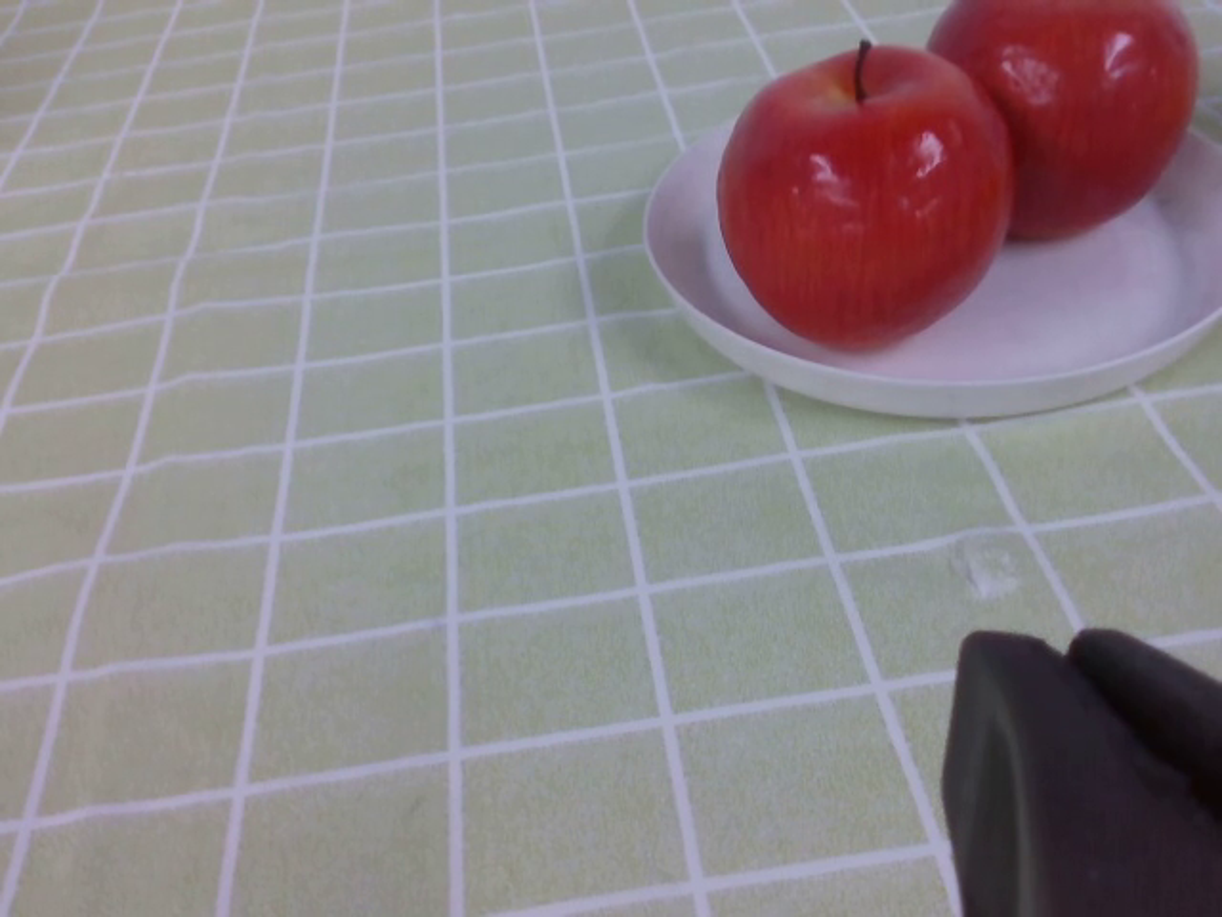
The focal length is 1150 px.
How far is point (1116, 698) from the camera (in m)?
0.095
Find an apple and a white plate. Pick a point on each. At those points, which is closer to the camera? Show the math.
Apple: pixel (867, 167), depth ~ 29.9 cm
White plate: pixel (1066, 323), depth ~ 35.0 cm
Compare the depths: 29.9 < 35.0
Answer: apple
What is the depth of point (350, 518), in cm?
32.4
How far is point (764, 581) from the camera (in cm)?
29.1
